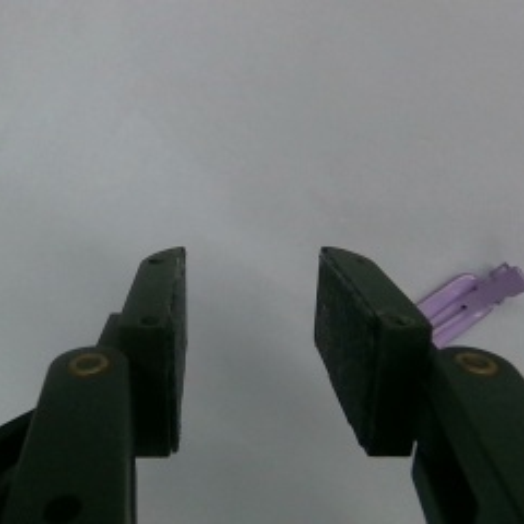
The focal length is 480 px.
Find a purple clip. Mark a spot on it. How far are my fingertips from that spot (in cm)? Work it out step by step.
Where the fingertips would meet: pixel (252, 289), depth: about 11.2 cm
Purple clip: pixel (461, 302), depth: about 15.1 cm
Ahead = object depth - fingertip depth = 15.1 - 11.2 = 3.9 cm
Right of the fingertips: about 7.0 cm
Down from the fingertips: about 0.7 cm
Straight-line distance = sqrt(ahead^2 + right^2 + down^2) = sqrt(3.9^2 + 7.0^2 + 0.7^2) = 8.0 cm
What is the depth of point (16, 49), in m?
0.168
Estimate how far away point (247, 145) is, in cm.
16.0
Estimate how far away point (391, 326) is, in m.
0.072
